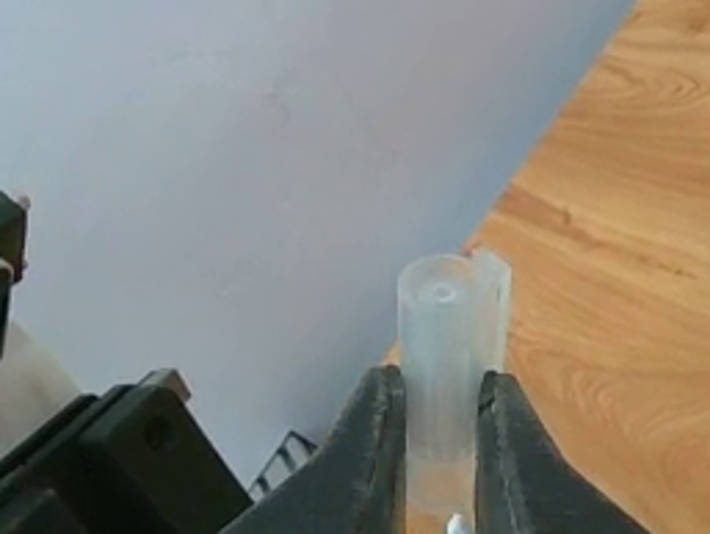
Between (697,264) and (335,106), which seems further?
(335,106)

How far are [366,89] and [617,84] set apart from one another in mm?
198

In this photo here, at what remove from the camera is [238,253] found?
0.856 m

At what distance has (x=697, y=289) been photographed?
0.573m

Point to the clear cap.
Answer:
[457,294]

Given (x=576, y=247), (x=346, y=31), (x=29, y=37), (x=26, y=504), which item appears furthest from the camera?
(x=346, y=31)

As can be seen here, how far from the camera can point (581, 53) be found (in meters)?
0.897

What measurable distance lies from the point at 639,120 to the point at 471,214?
20.5 centimetres

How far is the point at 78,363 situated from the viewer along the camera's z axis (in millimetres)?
843

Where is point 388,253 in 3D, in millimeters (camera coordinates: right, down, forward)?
(29, -12, 889)

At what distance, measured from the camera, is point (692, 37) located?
28.90 inches

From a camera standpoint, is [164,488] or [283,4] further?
[283,4]

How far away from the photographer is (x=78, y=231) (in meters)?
0.821

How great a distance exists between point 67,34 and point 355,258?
277mm

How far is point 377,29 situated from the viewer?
84.7cm

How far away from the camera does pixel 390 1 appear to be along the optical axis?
0.844 m

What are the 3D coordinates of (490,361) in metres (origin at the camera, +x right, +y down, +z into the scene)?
(0.018, 0.012, 0.141)
